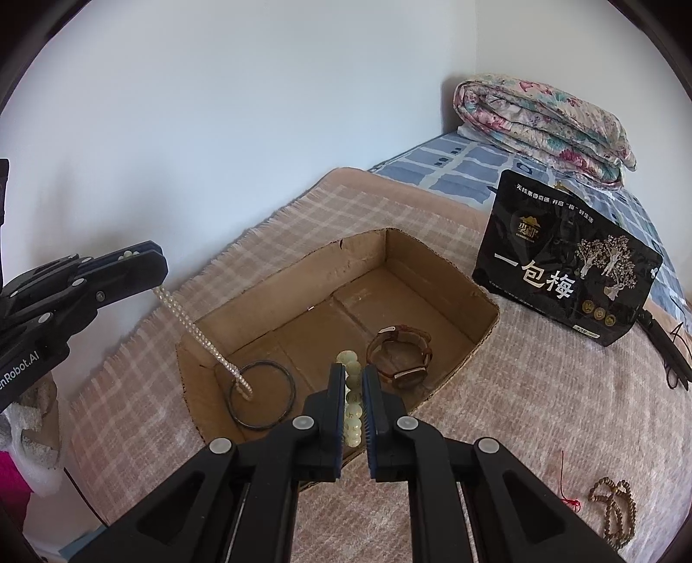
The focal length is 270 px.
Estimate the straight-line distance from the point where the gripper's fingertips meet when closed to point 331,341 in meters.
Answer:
0.141

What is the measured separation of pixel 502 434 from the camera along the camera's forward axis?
193 mm

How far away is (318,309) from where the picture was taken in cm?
29.7

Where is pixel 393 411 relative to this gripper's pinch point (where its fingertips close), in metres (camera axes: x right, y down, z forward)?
(0.015, 0.002, -0.042)

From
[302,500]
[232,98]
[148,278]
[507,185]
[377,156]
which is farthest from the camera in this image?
[377,156]

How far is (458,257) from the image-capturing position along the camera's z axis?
34.7cm

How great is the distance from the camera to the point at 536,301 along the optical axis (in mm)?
264

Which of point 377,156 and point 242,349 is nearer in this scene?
point 242,349

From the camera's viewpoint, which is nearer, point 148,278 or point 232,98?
point 148,278

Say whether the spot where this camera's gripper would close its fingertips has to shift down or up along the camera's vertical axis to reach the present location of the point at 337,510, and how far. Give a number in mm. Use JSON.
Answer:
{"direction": "down", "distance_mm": 134}

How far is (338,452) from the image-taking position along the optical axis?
0.231ft

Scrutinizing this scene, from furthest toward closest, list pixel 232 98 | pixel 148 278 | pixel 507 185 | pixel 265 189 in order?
pixel 265 189
pixel 232 98
pixel 507 185
pixel 148 278

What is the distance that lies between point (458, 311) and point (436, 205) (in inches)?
9.97

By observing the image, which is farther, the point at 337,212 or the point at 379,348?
the point at 337,212

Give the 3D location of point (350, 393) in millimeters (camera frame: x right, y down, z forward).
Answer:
(1, 45, 123)

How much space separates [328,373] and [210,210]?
0.979 ft

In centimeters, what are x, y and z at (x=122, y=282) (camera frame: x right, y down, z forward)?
(-10.5, -0.9, 9.0)

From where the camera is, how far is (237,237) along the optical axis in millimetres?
413

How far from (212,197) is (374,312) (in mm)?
292

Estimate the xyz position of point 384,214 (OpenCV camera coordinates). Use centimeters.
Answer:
(5.9, -14.3, 42.2)

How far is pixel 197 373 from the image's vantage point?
21.5 cm

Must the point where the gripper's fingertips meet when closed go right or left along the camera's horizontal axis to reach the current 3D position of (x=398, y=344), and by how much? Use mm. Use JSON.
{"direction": "right", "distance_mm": 48}

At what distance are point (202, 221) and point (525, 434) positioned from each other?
0.485 metres

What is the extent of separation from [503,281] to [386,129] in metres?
0.535

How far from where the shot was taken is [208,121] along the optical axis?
268mm

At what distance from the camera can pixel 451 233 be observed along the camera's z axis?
381 millimetres

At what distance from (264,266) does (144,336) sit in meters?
0.207
